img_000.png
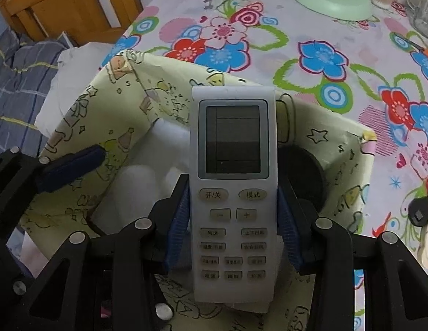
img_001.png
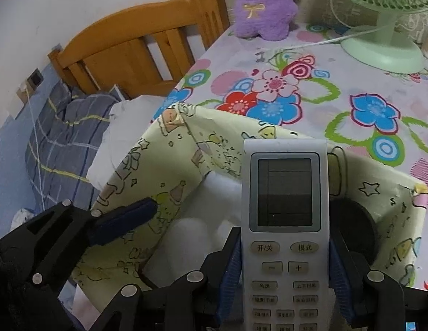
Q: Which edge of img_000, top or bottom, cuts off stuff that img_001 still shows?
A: Top
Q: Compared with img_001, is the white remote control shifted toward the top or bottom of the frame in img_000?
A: Top
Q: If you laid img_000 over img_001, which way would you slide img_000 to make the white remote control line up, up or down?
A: Down
